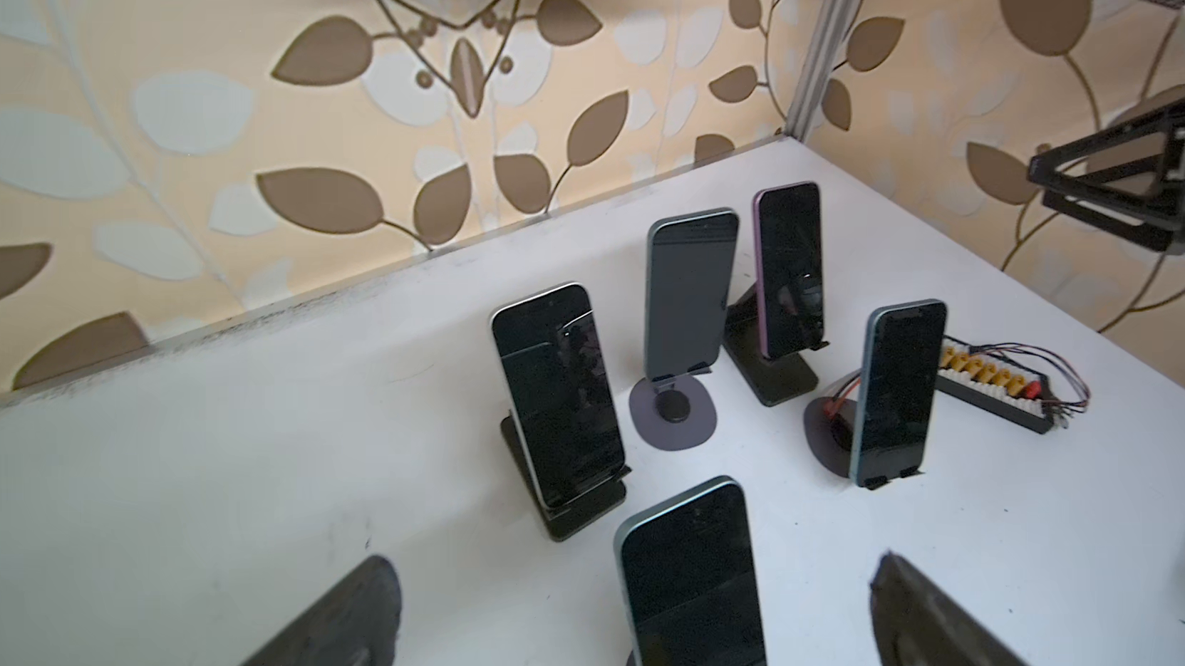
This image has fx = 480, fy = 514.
Question: Is the glossy black phone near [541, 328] less wide than 10 cm?
[A] No [B] Yes
Answer: [B]

Question: Relative to the stand near [565, 521], where is the glossy black phone near [541, 328] along the camera's left/right, up/down and forward/back axes?
[A] left 0.6 cm / up 14.4 cm / back 6.2 cm [B] left 0.6 cm / down 14.4 cm / back 6.2 cm
Answer: [A]

